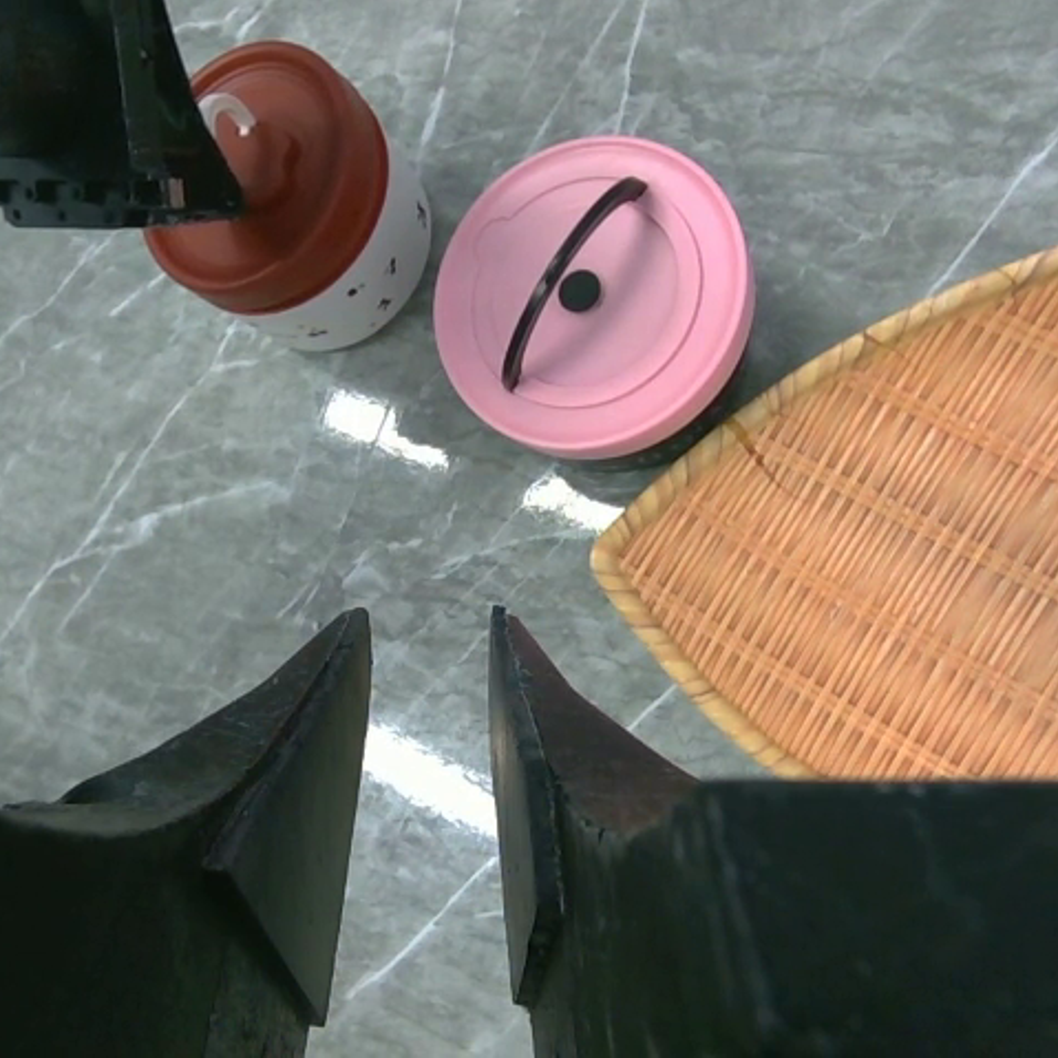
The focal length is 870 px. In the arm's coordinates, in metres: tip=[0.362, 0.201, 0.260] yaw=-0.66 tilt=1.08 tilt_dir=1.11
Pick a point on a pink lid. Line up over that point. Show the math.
Pink lid: at (623, 367)
Where the gripper would land: (651, 654)
Gap right in the image ≈ 0.006 m (measured in the arm's xy plane; from this camera angle, the point appears left of the landing spot)
Gap up in the image ≈ 0.103 m
Image right, in the arm's axes = (cos(yaw), sin(yaw)) = (cos(-0.66), sin(-0.66)) = (0.790, -0.613)
Image up, in the arm's axes = (-sin(yaw), cos(yaw)) = (0.613, 0.790)
Move = gap right · image right + gap up · image up = 0.006 · (0.790, -0.613) + 0.103 · (0.613, 0.790) = (0.068, 0.078) m
Goal = tip + move = (0.362, 0.201) + (0.068, 0.078) = (0.430, 0.279) m
Length of the move = √(0.068² + 0.078²) = 0.103 m
Lined up before moving (within 0.02 m)? 0.103 ≥ 0.02, so no
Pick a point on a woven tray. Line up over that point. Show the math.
Woven tray: at (889, 573)
Where the gripper would land: (651, 654)
Gap right in the image ≈ 0.095 m
Gap up in the image ≈ 0.031 m
Image right, in the arm's axes = (cos(yaw), sin(yaw)) = (cos(-0.66), sin(-0.66)) = (0.790, -0.613)
Image up, in the arm's axes = (-sin(yaw), cos(yaw)) = (0.613, 0.790)
Move = gap right · image right + gap up · image up = 0.095 · (0.790, -0.613) + 0.031 · (0.613, 0.790) = (0.094, -0.034) m
Goal = tip + move = (0.362, 0.201) + (0.094, -0.034) = (0.456, 0.167) m
Length of the move = √(0.094² + (-0.034)²) = 0.100 m
Lined up before moving (within 0.02 m)? 0.100 ≥ 0.02, so no
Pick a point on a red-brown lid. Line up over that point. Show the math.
Red-brown lid: at (314, 164)
Where the gripper would land: (651, 654)
Gap right in the image ≈ -0.115 m
Gap up in the image ≈ 0.200 m
Image right, in the arm's axes = (cos(yaw), sin(yaw)) = (cos(-0.66), sin(-0.66)) = (0.790, -0.613)
Image up, in the arm's axes = (-sin(yaw), cos(yaw)) = (0.613, 0.790)
Move = gap right · image right + gap up · image up = -0.115 · (0.790, -0.613) + 0.200 · (0.613, 0.790) = (0.032, 0.228) m
Goal = tip + move = (0.362, 0.201) + (0.032, 0.228) = (0.394, 0.429) m
Length of the move = √(0.032² + 0.228²) = 0.230 m
Lined up before moving (within 0.02 m)? 0.230 ≥ 0.02, so no
